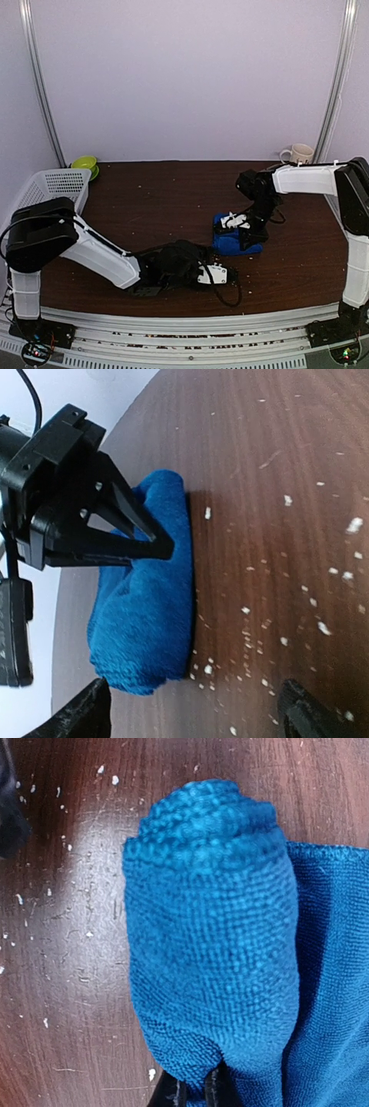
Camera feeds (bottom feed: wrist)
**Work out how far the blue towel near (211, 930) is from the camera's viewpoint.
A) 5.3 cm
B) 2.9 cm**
A)

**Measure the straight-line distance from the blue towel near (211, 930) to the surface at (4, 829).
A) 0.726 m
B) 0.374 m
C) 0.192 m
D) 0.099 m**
D)

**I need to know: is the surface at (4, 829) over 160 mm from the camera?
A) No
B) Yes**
A)

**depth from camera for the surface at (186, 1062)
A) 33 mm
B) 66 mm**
B)

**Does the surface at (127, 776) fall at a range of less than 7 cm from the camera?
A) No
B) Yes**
A)

